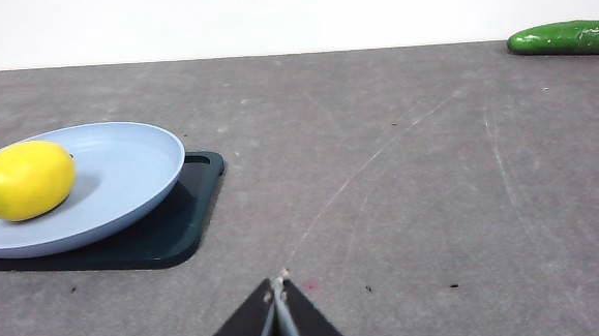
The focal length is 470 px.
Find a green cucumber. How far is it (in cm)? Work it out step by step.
Position in the image: (557, 37)
Edge pixels: (552, 23), (553, 54)
Size in the image = sqrt((553 - 552)**2 + (54 - 23)**2) = 31 px
Actual size ~ 4.3 cm
Depth = focal length * actual size / size in the image = 470 * 4.3 / 31 = 65.2 cm
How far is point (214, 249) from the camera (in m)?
0.344
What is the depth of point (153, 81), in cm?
68.3
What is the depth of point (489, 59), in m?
0.657
